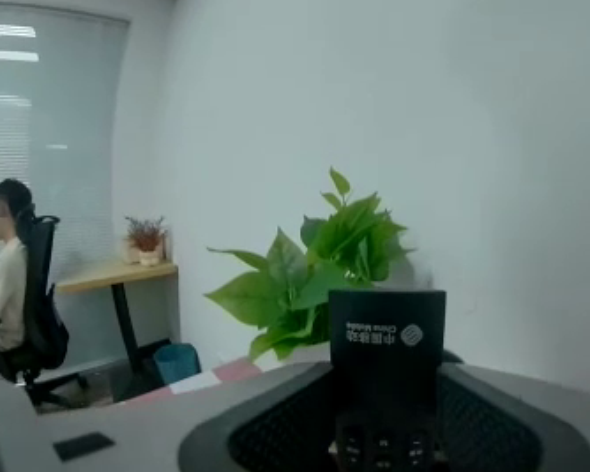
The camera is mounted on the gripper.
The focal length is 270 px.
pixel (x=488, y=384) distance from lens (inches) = 2.5
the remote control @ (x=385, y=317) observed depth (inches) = 3.5
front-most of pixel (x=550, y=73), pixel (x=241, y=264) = pixel (x=550, y=73)
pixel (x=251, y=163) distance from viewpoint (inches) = 28.8
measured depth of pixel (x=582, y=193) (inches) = 7.3
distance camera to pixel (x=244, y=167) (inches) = 30.1
